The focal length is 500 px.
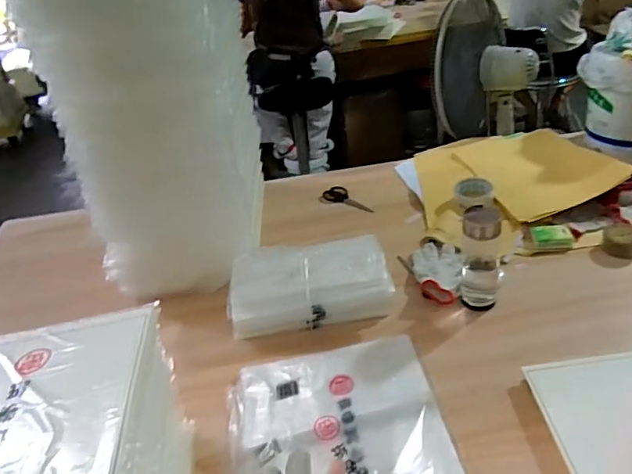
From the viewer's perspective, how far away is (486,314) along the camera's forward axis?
87.7 centimetres

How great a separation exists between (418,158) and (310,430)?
2.985 ft

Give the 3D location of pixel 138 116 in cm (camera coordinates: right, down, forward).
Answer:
(-29.8, -20.3, 86.6)

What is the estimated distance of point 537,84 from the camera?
223.4 cm

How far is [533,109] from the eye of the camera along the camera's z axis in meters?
2.507

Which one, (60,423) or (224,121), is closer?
(60,423)

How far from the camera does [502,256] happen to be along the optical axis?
98.0cm

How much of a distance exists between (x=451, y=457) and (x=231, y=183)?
60.9 cm

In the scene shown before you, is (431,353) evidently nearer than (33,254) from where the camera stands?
Yes

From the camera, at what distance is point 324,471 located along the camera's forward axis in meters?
0.674

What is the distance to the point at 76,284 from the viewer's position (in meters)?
1.454

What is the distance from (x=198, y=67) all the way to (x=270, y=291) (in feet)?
1.304

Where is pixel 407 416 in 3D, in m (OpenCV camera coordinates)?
(0.135, 0.262, 0.720)

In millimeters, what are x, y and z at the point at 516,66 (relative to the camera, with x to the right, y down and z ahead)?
(560, -476, 1352)

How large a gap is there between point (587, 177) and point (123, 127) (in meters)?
0.932

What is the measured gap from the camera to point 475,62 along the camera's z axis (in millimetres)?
1467

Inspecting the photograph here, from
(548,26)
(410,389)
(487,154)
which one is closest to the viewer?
(410,389)

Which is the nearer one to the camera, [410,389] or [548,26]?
[410,389]

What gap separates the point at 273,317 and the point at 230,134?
0.337m

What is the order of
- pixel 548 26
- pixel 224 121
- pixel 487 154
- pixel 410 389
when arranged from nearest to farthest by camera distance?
pixel 410 389
pixel 224 121
pixel 487 154
pixel 548 26

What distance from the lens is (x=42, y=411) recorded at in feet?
1.725

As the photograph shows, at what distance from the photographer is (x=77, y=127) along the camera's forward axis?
863mm

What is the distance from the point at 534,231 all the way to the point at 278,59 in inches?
62.72
